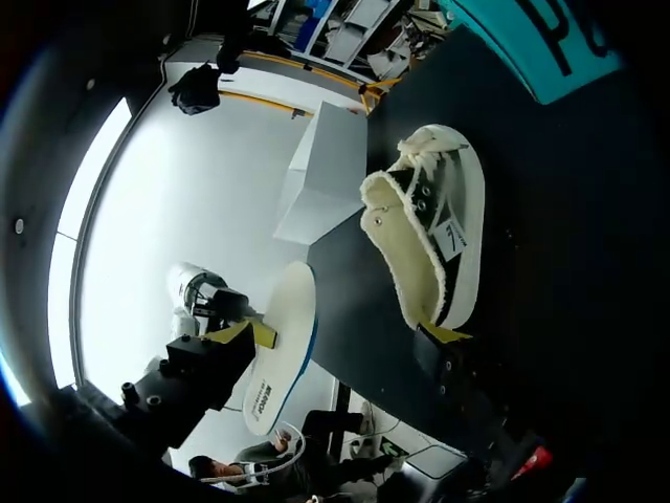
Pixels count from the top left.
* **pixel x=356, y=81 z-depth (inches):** 72.7
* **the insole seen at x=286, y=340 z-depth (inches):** 8.4
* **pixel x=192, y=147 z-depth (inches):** 55.1
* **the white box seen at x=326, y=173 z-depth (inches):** 17.4
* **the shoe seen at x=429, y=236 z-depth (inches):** 7.0
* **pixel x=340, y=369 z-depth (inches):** 16.4
